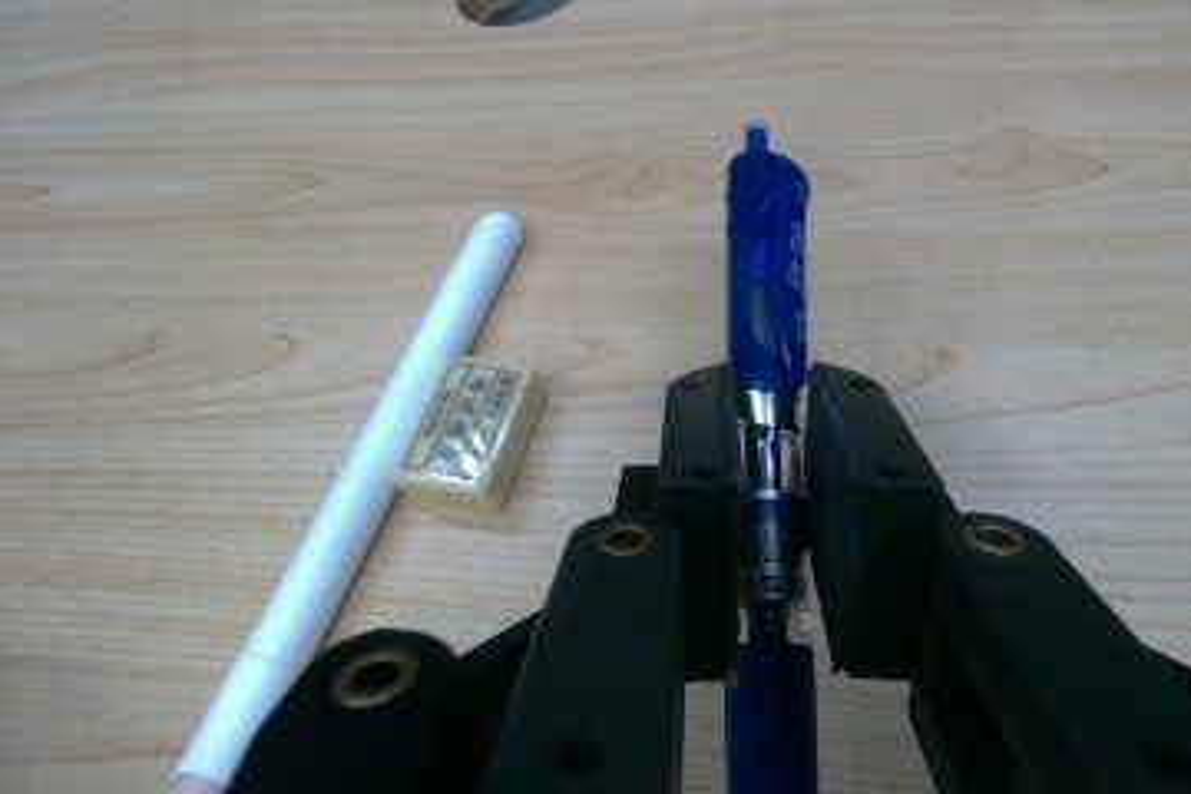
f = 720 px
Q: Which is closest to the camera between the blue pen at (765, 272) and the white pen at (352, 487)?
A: Between the blue pen at (765, 272) and the white pen at (352, 487), the lens is nearest to the blue pen.
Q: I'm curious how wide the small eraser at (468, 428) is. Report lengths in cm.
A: The small eraser at (468, 428) measures 2.3 centimeters across.
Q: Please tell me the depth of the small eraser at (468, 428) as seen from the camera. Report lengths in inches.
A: Relative to the camera, the small eraser at (468, 428) sits at a depth of 6.1 inches.
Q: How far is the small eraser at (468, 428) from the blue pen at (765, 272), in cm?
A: The real-world distance between the small eraser at (468, 428) and the blue pen at (765, 272) is approximately 7.9 centimeters.
